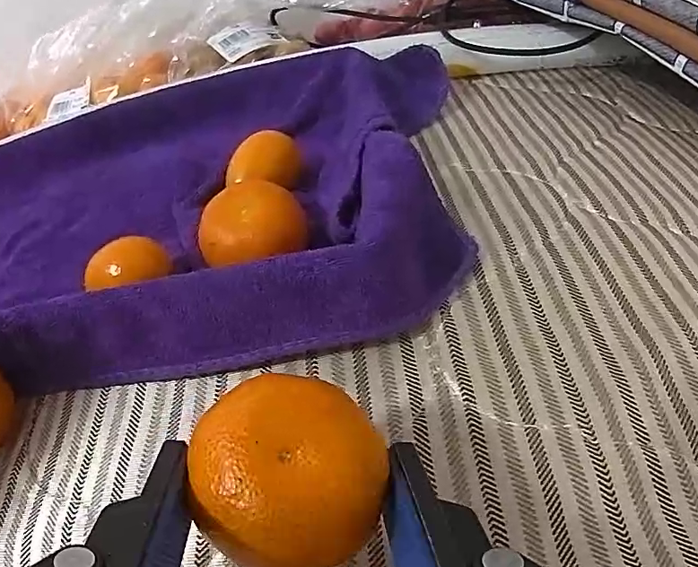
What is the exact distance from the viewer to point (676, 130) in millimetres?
264

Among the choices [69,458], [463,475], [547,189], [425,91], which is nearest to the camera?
[463,475]

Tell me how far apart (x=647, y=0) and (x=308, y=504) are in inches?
11.67

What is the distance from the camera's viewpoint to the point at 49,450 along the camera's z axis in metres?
0.17

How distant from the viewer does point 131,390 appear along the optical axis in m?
0.19

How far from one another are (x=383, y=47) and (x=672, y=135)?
18.3 cm

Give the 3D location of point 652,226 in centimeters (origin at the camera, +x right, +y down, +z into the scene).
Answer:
(12.7, -2.5, 20.5)

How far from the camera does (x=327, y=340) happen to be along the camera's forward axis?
0.576ft

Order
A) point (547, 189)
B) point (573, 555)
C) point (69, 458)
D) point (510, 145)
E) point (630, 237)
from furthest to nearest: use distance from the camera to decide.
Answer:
1. point (510, 145)
2. point (547, 189)
3. point (630, 237)
4. point (69, 458)
5. point (573, 555)

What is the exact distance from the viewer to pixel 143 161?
320mm

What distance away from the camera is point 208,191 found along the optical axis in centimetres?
25.5

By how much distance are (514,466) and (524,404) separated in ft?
0.07

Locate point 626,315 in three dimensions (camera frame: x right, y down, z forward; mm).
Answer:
(96, 10, 173)

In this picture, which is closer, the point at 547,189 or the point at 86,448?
the point at 86,448

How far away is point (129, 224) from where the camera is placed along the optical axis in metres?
0.27

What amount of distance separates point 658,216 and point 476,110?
133 millimetres

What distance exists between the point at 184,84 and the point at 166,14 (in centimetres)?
14.8

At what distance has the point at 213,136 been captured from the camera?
321 millimetres

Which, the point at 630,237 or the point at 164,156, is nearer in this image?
the point at 630,237

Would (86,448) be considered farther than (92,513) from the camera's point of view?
Yes

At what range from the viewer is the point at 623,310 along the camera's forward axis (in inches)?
6.86

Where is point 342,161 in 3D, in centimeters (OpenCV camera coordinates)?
(-0.2, -5.1, 22.7)

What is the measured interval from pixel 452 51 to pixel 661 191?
0.17m
